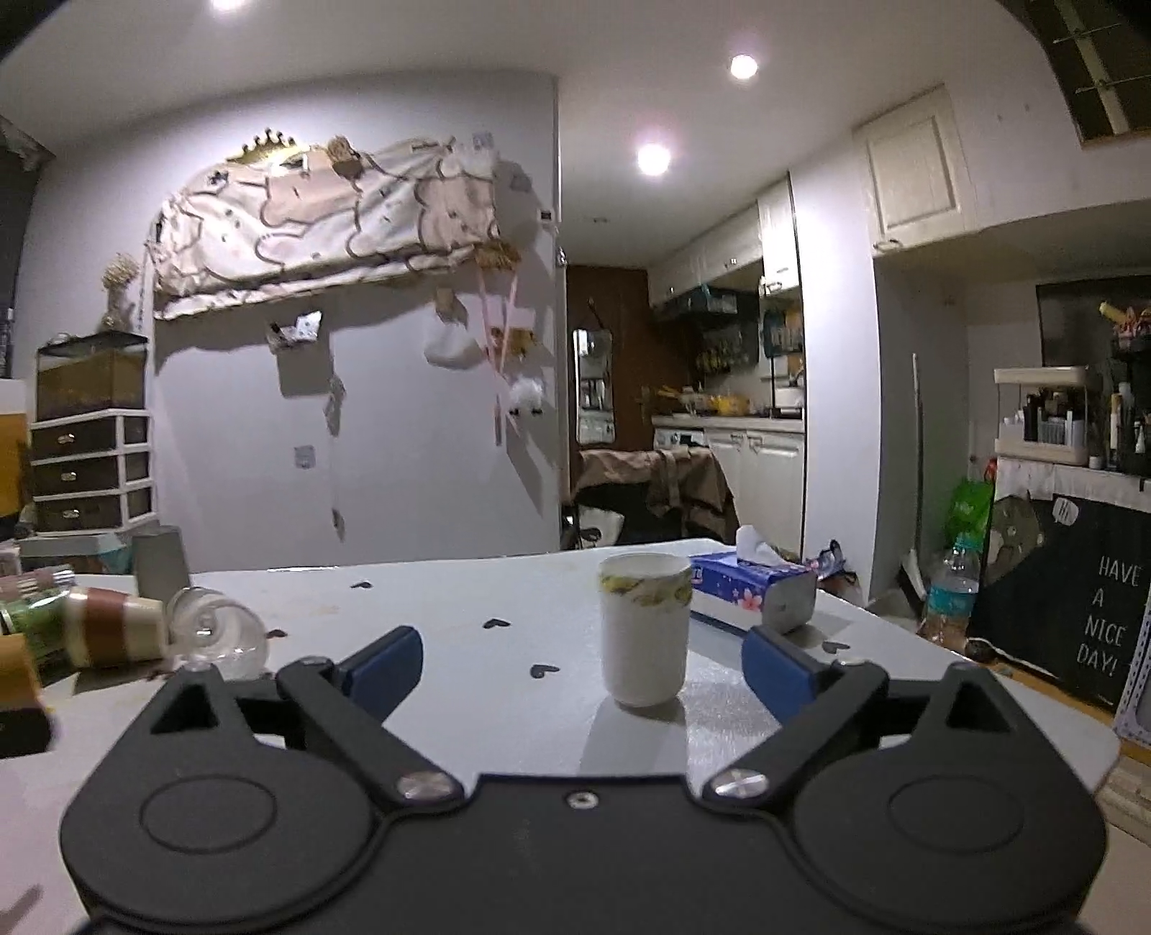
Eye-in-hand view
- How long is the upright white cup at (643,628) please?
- ~0.111 metres
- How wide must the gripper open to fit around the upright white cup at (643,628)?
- ~0.059 metres
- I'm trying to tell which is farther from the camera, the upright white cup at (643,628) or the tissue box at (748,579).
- The tissue box
